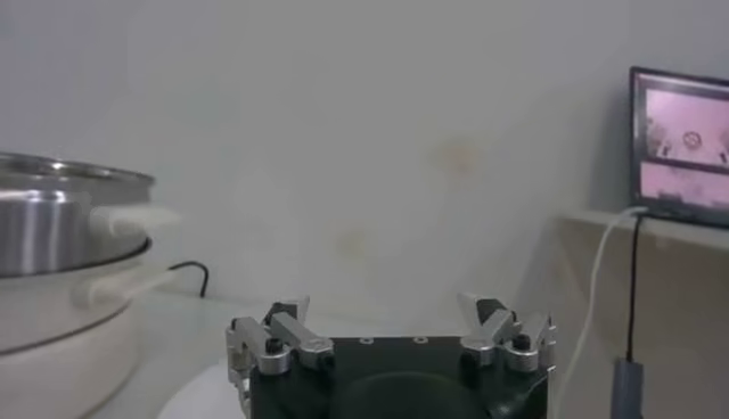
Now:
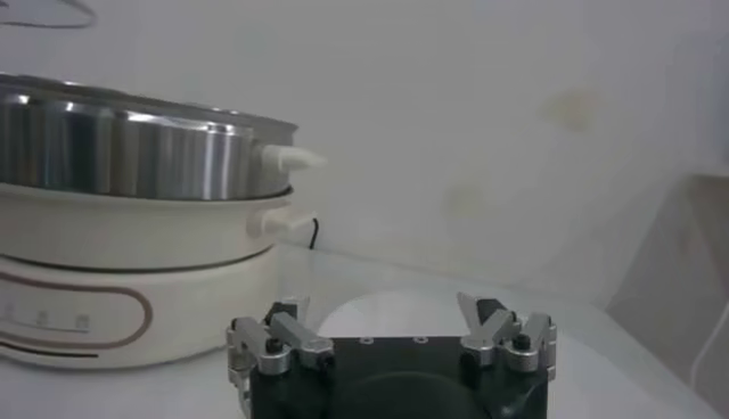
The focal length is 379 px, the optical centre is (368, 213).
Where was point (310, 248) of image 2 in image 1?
[200, 296]
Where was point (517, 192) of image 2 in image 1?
[408, 235]
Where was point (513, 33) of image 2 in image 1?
[398, 84]
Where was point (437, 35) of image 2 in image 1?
[328, 82]
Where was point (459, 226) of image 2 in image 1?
[354, 268]
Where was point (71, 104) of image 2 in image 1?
out of view
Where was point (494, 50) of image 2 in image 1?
[382, 99]
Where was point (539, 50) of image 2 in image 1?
[423, 101]
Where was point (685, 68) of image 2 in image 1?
[546, 123]
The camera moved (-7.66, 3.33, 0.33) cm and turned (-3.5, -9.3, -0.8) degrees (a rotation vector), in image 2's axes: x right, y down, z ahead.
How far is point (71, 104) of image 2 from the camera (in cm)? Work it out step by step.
In image 1: out of view, so can't triangulate
Depth by eye: about 24.7 cm
